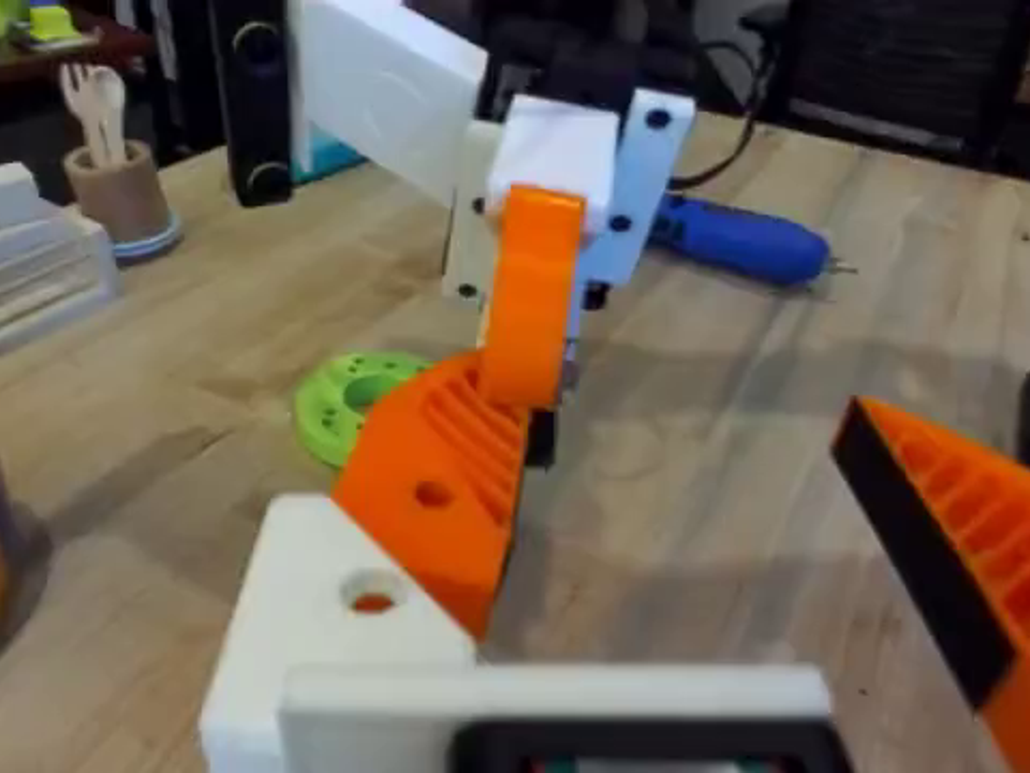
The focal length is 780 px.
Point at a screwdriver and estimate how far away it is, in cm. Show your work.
Pixel: (760, 245)
Opposite edges: (744, 273), (761, 216)
Apparent size = √((761 − 744)² + (273 − 216)²) = 59 px
Actual size ≈ 4.3 cm
Distance = focal length × actual size / apparent size = 780 × 4.3 / 59 = 56.8 cm
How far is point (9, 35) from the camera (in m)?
1.384
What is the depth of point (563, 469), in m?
0.418
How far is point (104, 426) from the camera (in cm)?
43.0
